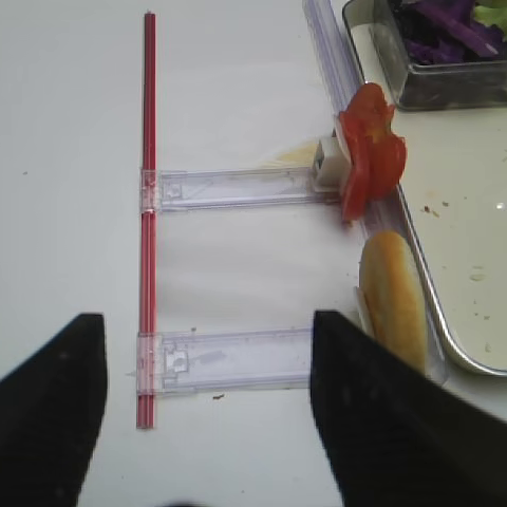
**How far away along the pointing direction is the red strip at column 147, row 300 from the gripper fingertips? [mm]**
about 210 mm

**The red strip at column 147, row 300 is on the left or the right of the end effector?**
left

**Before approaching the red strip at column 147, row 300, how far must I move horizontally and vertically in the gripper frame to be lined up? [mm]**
39 mm left; 105 mm down

